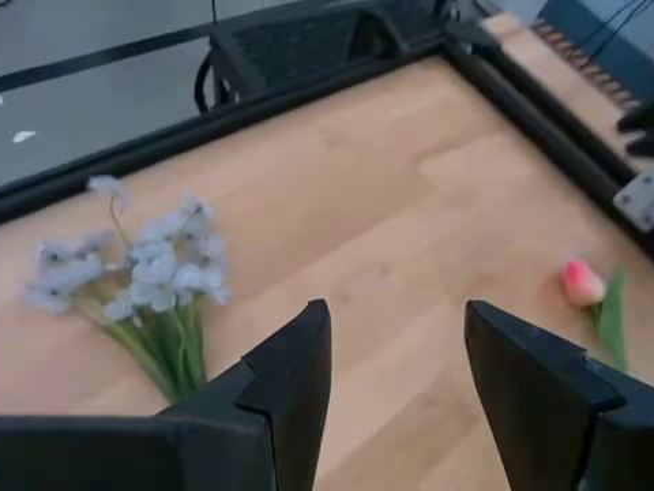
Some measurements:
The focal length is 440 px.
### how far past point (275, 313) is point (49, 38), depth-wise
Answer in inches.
49 in

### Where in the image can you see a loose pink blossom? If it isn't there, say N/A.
(582, 284)

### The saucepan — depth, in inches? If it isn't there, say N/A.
N/A

